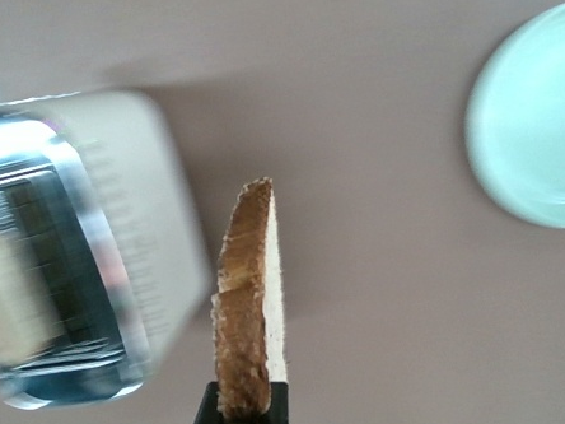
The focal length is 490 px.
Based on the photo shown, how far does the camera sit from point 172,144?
0.512 meters

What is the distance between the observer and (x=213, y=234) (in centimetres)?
53.8

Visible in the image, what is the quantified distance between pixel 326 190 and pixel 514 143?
0.180m

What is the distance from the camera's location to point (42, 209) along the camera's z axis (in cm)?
35.4

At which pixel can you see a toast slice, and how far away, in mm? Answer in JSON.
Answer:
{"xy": [248, 296], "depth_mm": 131}

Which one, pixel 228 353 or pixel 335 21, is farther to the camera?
pixel 335 21

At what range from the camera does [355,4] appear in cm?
44.5

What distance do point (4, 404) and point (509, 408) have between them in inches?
25.64

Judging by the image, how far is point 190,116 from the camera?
0.500 meters

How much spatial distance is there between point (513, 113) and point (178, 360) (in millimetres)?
457

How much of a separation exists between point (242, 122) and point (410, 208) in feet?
0.618

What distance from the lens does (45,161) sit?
33.9cm

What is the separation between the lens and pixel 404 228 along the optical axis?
0.502m

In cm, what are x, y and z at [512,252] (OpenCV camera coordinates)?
(23.0, 4.1, 49.3)

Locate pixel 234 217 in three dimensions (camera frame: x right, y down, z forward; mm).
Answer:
(-16, 2, 161)

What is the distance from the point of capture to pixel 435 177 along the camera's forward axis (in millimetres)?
482

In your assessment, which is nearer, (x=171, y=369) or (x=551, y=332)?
(x=551, y=332)

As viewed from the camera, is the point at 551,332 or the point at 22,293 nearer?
the point at 22,293
